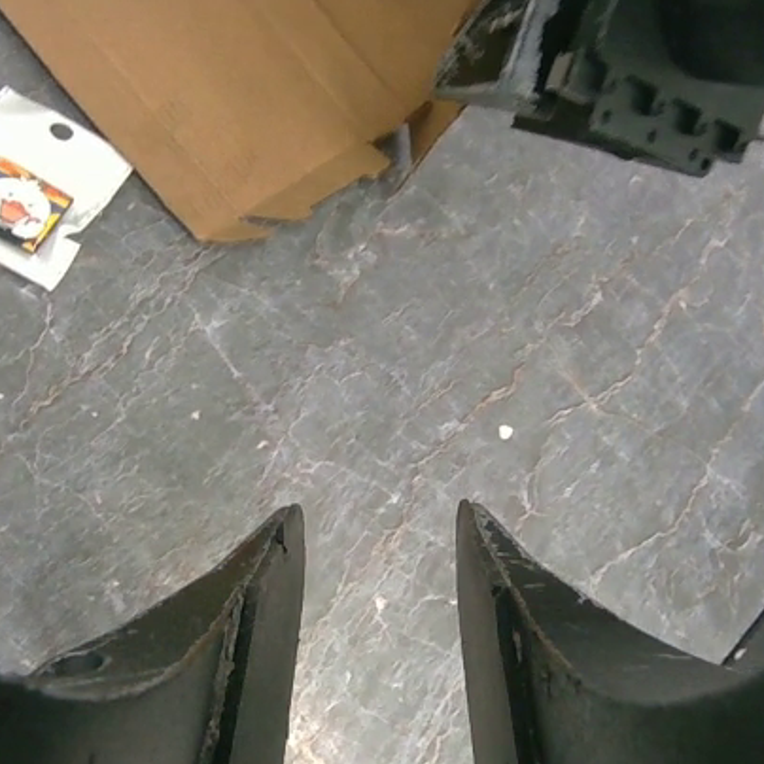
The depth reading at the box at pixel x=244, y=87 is 0.314 m.
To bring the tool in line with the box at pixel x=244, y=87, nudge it left.
